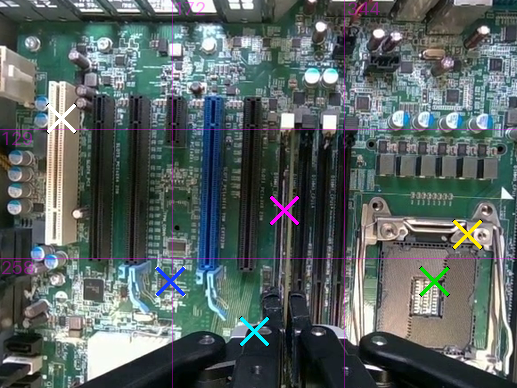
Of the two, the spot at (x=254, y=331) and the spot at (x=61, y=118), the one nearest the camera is the spot at (x=254, y=331).
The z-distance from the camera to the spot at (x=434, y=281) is 18 centimeters.
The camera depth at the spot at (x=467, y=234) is 18 centimeters.
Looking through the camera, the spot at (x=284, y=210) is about 19 centimeters away.
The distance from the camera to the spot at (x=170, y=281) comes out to 19 centimeters.
